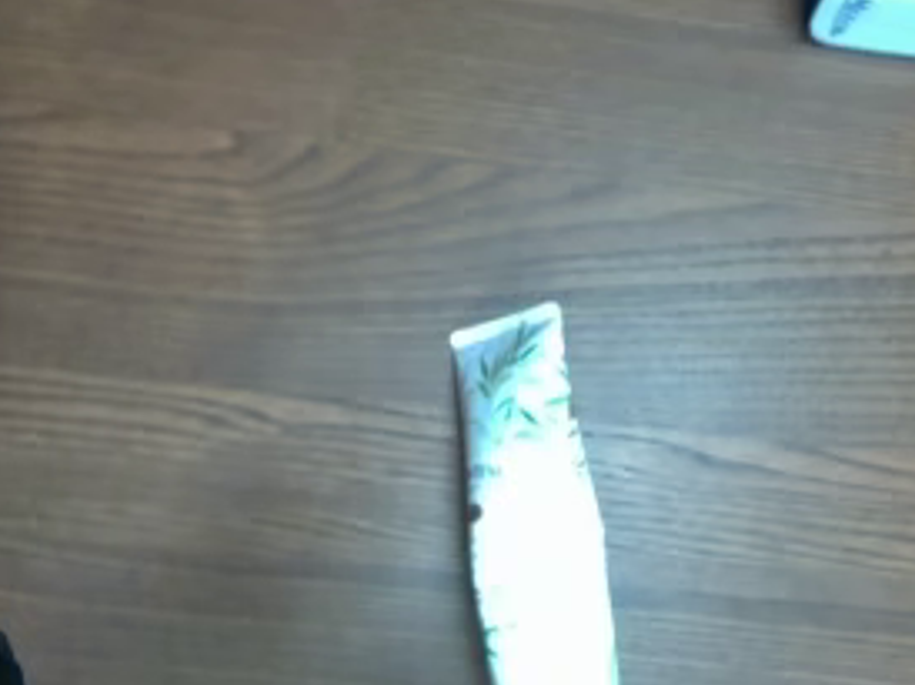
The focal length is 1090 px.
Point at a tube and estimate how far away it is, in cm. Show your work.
Position in the image: (539, 553)
Edges: (476, 578), (602, 564)
Apparent size = √((602 - 476)² + (578 - 564)²) = 127 px
Physical size ≈ 5.3 cm
Depth = focal length · physical size / apparent size = 1090 · 5.3 / 127 = 45.5 cm
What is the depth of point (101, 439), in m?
0.48
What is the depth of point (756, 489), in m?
0.51
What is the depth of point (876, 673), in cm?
50.0
